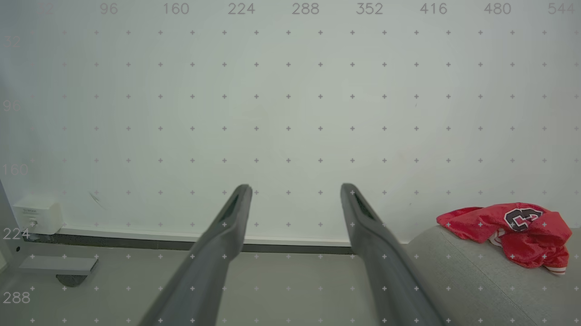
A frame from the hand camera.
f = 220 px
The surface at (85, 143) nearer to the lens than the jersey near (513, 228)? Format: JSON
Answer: {"result": false}
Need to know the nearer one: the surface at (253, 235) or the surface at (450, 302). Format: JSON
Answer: {"result": "surface at (450, 302)"}
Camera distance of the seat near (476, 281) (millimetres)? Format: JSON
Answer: {"result_mm": 444}
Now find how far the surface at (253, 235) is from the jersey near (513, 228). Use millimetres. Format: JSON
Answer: {"result_mm": 690}
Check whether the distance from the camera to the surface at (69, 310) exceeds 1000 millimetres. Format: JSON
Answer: {"result": false}
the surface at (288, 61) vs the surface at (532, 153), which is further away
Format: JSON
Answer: {"result": "surface at (532, 153)"}
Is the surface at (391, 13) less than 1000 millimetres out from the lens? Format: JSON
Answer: {"result": true}
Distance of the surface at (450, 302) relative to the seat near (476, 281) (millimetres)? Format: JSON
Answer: {"result_mm": 72}
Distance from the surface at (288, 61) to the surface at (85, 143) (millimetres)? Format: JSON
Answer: {"result_mm": 556}
